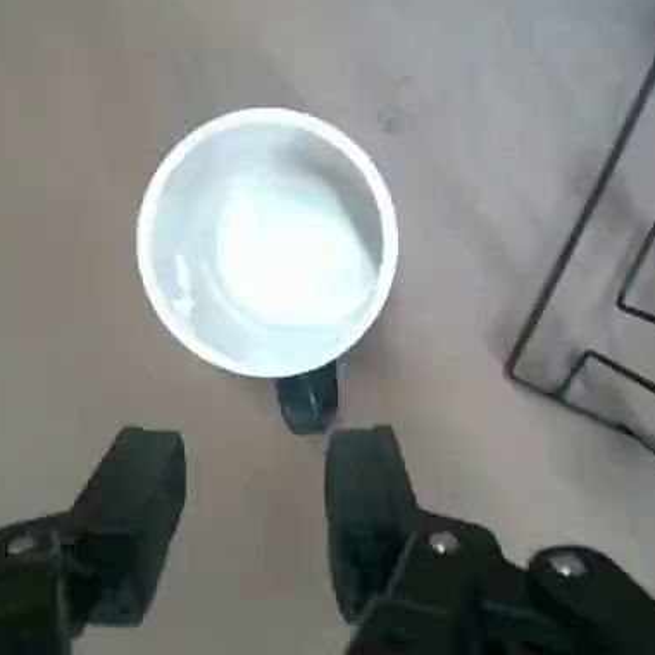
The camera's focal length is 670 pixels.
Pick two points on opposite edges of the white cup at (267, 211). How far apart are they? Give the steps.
Real size ≈ 9.4 cm
Opposite edges: (267, 109), (267, 378)
Apparent size = 378 - 109 = 269 px
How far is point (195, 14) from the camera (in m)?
0.329
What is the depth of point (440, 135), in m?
0.311
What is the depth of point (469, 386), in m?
0.311
